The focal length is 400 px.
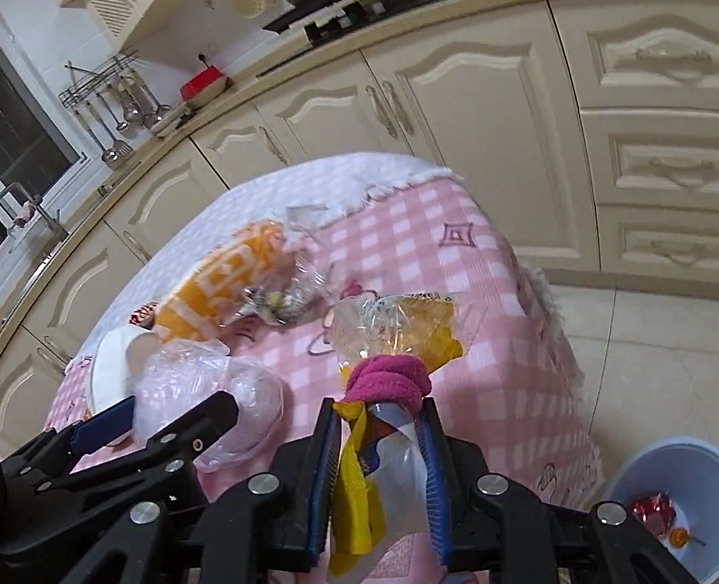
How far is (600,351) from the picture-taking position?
82.5 centimetres

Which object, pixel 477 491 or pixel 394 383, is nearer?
pixel 477 491

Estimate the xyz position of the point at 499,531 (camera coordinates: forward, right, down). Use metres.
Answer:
(0.062, 0.027, 0.046)

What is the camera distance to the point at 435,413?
9.9 centimetres

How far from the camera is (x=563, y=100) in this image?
1.976 ft

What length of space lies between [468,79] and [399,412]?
754 millimetres

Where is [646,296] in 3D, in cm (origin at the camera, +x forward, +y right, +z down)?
(83.9, 74.9, 0.3)

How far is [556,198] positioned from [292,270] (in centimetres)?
72.3

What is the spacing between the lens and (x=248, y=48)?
4.895 feet

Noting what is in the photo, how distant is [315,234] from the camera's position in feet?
1.038

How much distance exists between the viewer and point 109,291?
3.555 ft

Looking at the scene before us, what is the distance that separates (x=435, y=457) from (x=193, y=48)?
7.140 ft

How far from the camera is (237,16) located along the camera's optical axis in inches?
53.57

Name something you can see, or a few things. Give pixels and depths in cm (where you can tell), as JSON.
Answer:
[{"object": "pink band", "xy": [389, 380]}, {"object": "yellow-and-clear snack wrapper", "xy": [369, 474]}, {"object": "pale blue bin", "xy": [684, 510], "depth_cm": 45.3}]

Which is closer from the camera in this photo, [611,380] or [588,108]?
[588,108]

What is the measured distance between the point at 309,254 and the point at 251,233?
0.048 meters

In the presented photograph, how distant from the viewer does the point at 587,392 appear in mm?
782

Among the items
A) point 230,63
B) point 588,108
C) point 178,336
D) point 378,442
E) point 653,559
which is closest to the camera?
point 653,559
